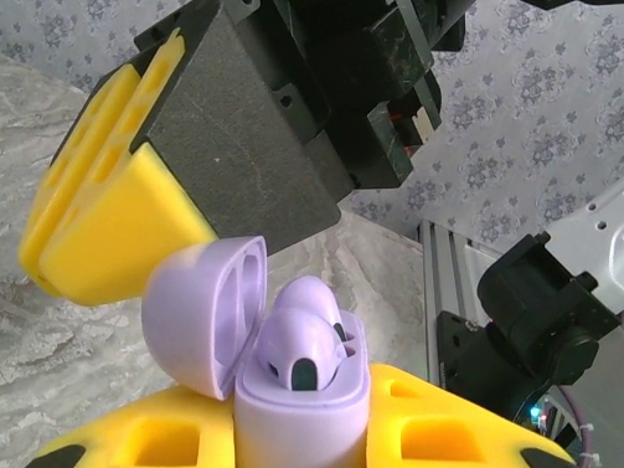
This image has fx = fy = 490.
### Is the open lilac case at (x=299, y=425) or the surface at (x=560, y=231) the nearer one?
the open lilac case at (x=299, y=425)

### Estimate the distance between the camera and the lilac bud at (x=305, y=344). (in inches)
2.6in

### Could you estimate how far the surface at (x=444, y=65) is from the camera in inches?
23.7in

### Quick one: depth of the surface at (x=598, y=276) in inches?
12.6in

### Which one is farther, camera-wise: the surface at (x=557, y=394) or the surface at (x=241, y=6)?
the surface at (x=557, y=394)

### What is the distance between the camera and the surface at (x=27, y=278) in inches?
13.6in

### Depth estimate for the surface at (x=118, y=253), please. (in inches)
3.9in

